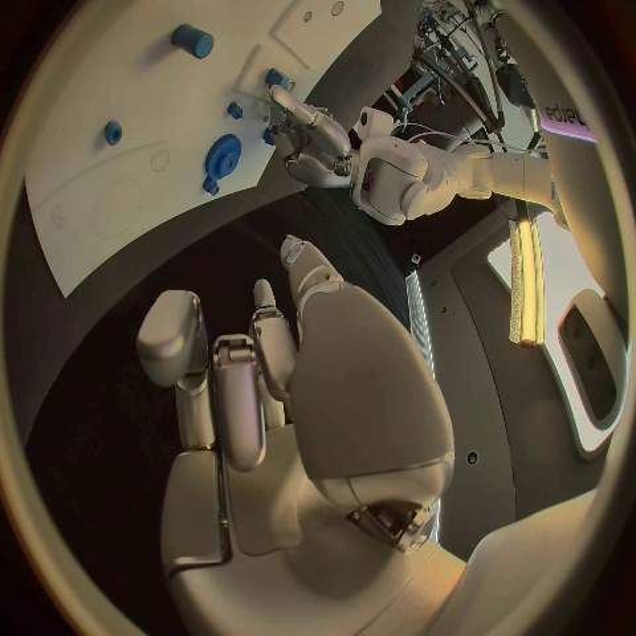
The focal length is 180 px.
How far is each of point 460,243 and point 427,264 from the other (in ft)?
2.171

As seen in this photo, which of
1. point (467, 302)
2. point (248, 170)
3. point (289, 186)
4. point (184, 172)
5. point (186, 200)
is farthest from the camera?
point (467, 302)

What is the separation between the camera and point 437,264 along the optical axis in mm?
2451

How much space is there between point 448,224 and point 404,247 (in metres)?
0.834

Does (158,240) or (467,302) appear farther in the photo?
(467,302)

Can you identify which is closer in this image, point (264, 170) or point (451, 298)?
point (264, 170)

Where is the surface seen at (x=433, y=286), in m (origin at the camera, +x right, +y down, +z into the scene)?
(1.789, -0.363, 2.272)

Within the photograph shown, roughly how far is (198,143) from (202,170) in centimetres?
4.6

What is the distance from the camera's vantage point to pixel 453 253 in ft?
7.278

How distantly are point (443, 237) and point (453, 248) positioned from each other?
248mm

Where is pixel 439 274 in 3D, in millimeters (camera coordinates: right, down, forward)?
(1922, -519, 2292)

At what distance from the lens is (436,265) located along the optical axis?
2465 mm

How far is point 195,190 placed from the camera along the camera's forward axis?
0.218 meters

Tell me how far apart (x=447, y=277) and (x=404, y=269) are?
90.6 cm

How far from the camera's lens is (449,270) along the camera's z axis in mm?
2124

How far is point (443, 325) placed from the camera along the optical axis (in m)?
1.772

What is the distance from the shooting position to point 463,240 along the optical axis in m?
2.154

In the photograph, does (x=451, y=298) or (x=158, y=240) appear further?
(x=451, y=298)

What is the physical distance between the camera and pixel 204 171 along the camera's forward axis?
0.207 metres

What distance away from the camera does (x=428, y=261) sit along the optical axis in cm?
272.1

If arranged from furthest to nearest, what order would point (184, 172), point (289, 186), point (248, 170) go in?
point (289, 186), point (248, 170), point (184, 172)

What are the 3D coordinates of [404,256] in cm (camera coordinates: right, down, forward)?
(164.8, -87.7, 288.5)

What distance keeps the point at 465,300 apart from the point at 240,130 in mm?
2394
